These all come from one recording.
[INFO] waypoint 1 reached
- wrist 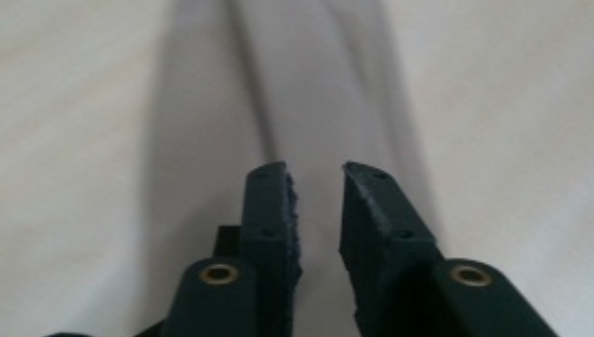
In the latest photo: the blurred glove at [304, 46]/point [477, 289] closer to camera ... Point [477, 289]
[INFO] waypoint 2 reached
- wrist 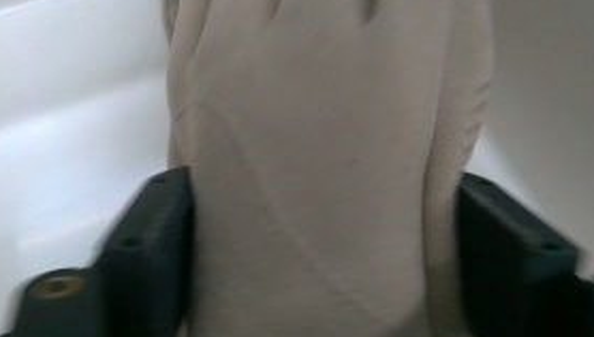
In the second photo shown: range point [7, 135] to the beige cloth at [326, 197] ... 12.3 cm
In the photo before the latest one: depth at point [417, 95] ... 17.4 cm
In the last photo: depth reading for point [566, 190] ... 17.7 cm
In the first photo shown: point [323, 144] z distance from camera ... 16.1 cm
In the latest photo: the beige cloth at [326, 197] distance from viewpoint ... 9.5 cm
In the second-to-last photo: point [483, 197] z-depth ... 15.8 cm
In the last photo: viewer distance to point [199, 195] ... 9.8 cm
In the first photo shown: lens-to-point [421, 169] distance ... 16.0 cm
